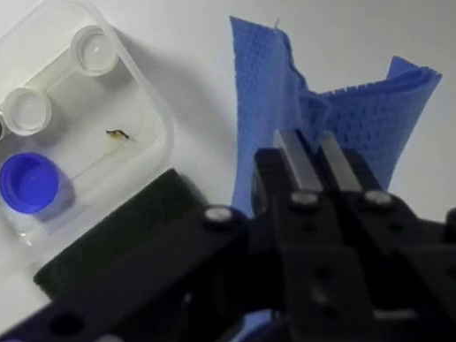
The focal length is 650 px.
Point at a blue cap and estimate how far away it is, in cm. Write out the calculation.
Position in the image: (28, 172)
Endpoints: (28, 152), (28, 213)
Apparent size = 213 − 152 = 61 px
True size ≈ 4.0 cm
Depth = focal length × true size / apparent size = 650 × 4.0 / 61 = 42.6 cm
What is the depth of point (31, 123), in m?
0.414
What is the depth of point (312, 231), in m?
0.114
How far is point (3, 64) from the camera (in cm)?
41.6
